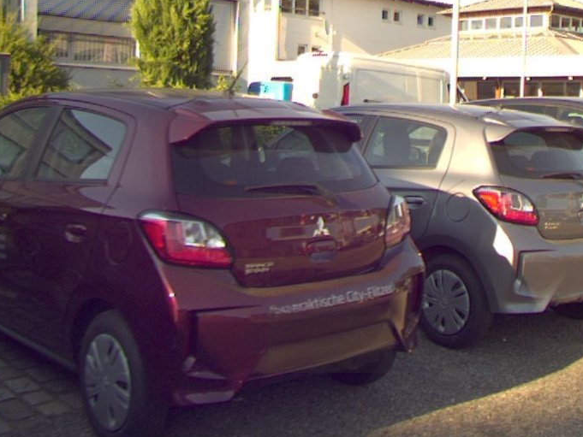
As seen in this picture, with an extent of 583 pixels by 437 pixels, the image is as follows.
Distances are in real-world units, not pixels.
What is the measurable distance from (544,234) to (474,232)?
0.42m

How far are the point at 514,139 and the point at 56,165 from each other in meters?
2.86

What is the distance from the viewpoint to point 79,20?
60.6 feet

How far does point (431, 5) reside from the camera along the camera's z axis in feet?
168

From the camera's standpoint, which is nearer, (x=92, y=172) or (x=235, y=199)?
(x=235, y=199)

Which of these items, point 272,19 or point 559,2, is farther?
point 272,19

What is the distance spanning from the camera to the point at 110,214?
3649mm

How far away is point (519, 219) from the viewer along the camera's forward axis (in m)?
5.21

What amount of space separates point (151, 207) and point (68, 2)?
52.8ft

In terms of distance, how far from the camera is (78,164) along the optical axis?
4073 millimetres

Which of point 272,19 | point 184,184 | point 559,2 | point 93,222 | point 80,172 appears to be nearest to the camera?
point 184,184

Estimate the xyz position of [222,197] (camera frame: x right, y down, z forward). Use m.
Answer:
(-0.29, -0.08, 3.55)

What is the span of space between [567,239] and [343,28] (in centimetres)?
4270

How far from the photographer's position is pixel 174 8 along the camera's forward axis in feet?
50.3

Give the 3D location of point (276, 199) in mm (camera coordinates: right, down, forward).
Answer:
(-68, -80, 3649)

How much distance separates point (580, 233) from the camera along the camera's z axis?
213 inches

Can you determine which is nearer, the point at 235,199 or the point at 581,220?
the point at 235,199

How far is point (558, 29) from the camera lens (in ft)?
127

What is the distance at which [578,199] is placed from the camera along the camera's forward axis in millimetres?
5323

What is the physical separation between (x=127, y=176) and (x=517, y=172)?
264 cm

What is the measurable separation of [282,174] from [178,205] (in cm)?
65

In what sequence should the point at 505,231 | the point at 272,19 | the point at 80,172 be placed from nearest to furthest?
the point at 80,172 → the point at 505,231 → the point at 272,19

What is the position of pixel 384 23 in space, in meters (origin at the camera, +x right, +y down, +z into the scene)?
(5.41, -10.91, 48.68)
